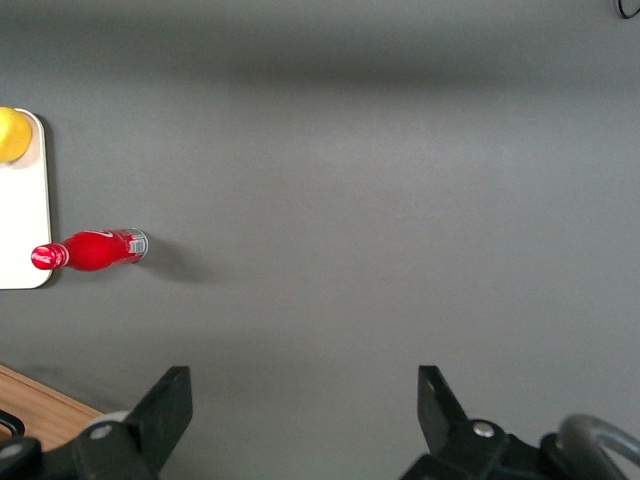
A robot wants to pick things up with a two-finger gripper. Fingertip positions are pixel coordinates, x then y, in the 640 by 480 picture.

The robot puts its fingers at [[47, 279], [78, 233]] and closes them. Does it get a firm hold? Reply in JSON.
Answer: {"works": true}

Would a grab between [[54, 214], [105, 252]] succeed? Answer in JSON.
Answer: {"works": false, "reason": "misses"}

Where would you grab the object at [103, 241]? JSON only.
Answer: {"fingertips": [[69, 232], [76, 275]]}

